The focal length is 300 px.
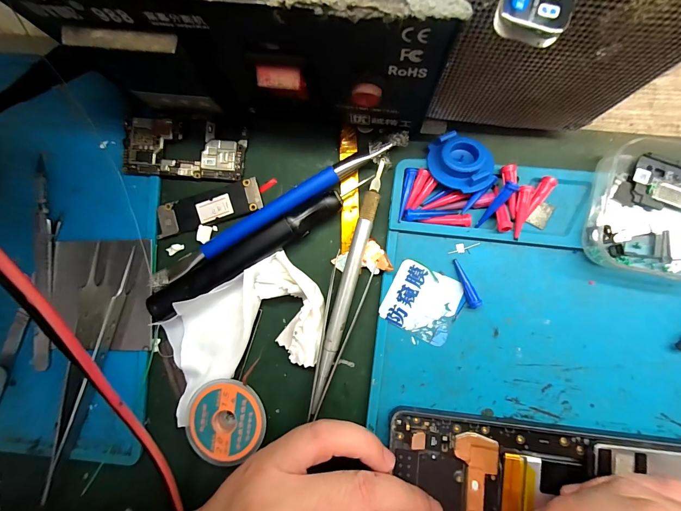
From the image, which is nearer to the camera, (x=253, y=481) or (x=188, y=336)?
(x=253, y=481)

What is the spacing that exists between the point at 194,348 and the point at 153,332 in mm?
27

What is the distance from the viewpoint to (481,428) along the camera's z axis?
0.520ft

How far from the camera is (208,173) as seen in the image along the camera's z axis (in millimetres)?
180

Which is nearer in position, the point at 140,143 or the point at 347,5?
the point at 347,5

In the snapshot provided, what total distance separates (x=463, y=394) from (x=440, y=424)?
20 mm

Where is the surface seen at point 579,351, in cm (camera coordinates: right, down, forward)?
(12.6, 5.1, 16.1)

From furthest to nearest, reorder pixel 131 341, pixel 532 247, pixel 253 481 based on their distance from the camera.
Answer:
1. pixel 131 341
2. pixel 532 247
3. pixel 253 481

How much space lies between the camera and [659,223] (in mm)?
151

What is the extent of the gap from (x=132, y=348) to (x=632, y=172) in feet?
0.99

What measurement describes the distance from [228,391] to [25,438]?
0.454 ft

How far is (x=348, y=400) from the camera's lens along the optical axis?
0.17 metres

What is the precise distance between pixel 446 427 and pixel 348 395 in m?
0.05

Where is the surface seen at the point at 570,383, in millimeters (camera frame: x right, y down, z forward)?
(121, 67, 159)

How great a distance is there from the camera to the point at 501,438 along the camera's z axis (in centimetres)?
15.7

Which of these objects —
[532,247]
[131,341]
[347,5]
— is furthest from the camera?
[131,341]

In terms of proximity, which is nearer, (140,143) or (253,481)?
(253,481)

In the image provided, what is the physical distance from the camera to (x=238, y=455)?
16.6cm

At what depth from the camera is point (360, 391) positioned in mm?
173

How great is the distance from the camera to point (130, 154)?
0.595 feet

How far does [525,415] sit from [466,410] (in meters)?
0.03

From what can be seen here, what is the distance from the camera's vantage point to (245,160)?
183mm

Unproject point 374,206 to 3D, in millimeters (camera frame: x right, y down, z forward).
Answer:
(18, -26, 163)
